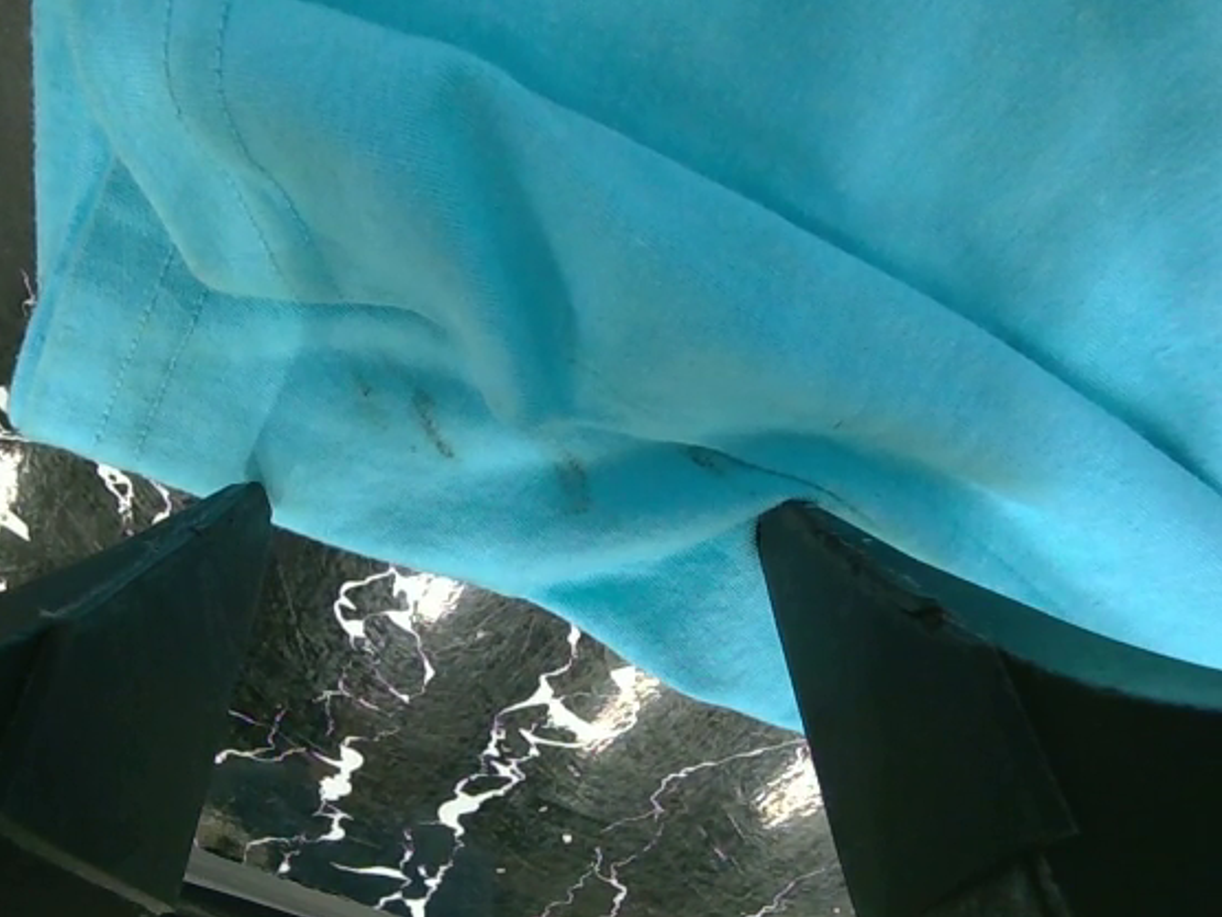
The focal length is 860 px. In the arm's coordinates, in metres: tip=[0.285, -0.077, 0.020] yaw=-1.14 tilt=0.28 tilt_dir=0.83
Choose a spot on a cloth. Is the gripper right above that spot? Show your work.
Cloth: pixel (552, 221)
Going straight down, the gripper lands at: (515, 505)
Error right in the image ≈ 0.005 m
Error up in the image ≈ 0.057 m
Image right, in the arm's axes = (cos(yaw), sin(yaw)) = (cos(-1.14), sin(-1.14)) = (0.418, -0.909)
Image up, in the arm's axes = (-sin(yaw), cos(yaw)) = (0.909, 0.418)
Move = error right × image right + error up × image up = 0.005 × (0.418, -0.909) + 0.057 × (0.909, 0.418) = (0.054, 0.019) m
New position = tip + move = (0.285, -0.077) + (0.054, 0.019) = (0.339, -0.058) m
Distance to move = √(0.054² + 0.019²) = 0.057 m
Lined up (within 0.02 m)? 0.057 ≥ 0.02, so no
